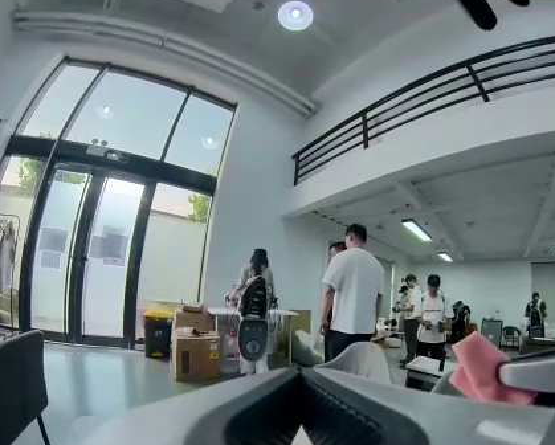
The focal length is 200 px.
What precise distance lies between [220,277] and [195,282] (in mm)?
395

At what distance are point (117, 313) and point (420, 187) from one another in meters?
4.309

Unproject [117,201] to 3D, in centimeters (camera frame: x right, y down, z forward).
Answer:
(-216.3, -37.4, 243.0)

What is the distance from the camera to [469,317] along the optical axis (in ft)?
11.234

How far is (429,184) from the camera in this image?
7.351ft

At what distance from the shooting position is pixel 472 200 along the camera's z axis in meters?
2.209

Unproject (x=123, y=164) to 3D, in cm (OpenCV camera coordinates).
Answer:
(-212.2, -89.0, 252.3)

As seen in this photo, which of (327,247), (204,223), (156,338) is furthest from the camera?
(327,247)

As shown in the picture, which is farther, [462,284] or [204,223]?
[462,284]

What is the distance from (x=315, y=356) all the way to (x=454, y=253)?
4.691 m

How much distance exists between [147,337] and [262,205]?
2465 millimetres

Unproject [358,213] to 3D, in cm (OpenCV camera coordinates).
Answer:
(145.3, -19.3, 350.6)

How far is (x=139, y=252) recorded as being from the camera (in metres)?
2.421

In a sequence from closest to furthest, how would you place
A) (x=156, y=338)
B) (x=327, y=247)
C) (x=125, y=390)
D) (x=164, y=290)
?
(x=125, y=390), (x=156, y=338), (x=164, y=290), (x=327, y=247)

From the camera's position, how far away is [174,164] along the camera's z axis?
9.551ft

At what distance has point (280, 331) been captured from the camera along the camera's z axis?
2659mm

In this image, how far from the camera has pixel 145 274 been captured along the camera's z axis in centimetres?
239.6

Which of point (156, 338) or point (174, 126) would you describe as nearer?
point (156, 338)

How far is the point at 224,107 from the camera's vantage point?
360.9 centimetres

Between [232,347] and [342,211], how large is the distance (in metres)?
2.805

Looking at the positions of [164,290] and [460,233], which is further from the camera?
[460,233]

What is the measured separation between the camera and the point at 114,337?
6.390 feet

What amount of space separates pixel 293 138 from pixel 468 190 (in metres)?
3.095
